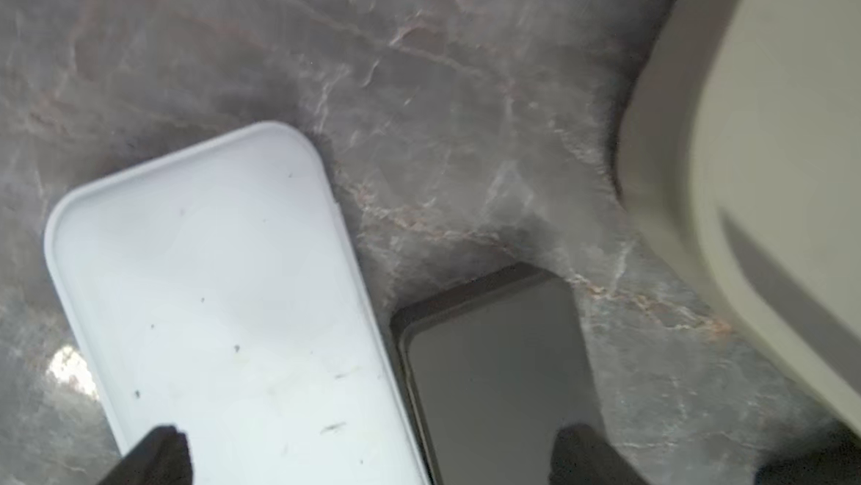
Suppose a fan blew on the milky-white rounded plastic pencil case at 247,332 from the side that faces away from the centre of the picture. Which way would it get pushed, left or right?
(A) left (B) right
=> B
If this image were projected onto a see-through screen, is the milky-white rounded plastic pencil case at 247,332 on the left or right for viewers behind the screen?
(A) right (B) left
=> A
